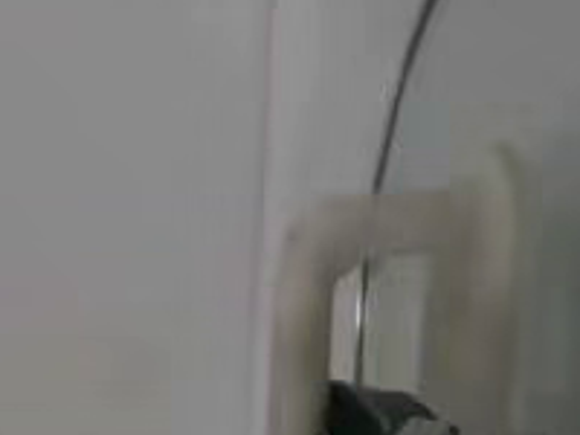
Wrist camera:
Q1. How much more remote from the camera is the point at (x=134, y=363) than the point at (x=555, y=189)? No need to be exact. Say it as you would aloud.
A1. thirty-two centimetres

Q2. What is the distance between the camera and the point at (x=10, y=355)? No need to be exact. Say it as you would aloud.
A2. fifty-five centimetres

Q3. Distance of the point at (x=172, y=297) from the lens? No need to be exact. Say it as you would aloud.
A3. fifty-seven centimetres

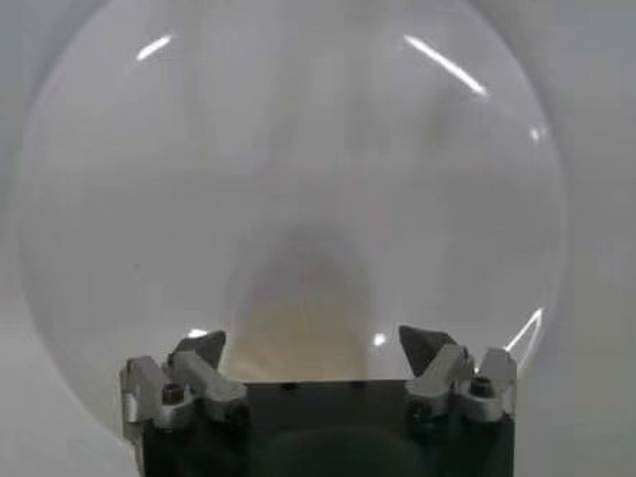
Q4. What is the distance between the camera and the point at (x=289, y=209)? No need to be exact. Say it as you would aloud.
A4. twenty-nine centimetres

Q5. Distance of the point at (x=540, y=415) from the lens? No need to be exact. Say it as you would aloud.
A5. thirty centimetres

